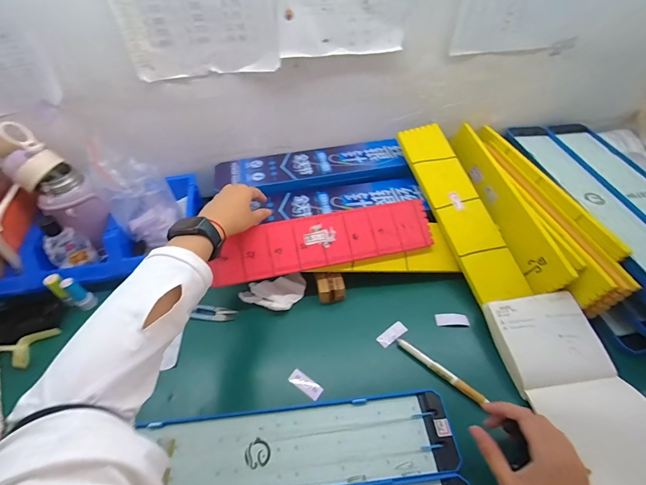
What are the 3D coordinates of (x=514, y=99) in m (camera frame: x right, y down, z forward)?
(0.386, -0.288, 0.667)

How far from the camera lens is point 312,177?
59.4cm

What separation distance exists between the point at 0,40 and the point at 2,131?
118mm

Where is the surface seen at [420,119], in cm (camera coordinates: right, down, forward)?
(19.5, -24.5, 66.3)

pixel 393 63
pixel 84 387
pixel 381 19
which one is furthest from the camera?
pixel 393 63

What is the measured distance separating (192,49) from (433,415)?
0.60m

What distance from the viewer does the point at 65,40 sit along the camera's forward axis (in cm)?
46.2

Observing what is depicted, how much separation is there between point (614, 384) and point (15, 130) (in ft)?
2.86

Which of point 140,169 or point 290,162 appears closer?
point 140,169

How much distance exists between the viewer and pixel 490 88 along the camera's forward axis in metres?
0.64

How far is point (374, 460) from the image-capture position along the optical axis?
375 millimetres

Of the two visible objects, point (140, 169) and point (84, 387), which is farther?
point (140, 169)

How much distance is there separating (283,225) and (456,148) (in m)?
0.42

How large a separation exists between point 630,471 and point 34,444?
56.4 centimetres

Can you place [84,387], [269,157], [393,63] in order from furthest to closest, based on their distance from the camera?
[269,157]
[393,63]
[84,387]

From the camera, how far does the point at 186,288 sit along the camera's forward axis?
1.040ft

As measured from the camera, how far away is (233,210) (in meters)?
0.45

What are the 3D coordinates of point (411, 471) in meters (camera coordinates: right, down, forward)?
(0.098, 0.253, 0.368)

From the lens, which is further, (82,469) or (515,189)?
(515,189)

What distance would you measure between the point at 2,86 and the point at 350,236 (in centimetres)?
54.7

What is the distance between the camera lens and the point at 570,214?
1.711 feet

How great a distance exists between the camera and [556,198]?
54.8 centimetres

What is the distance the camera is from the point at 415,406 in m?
0.41
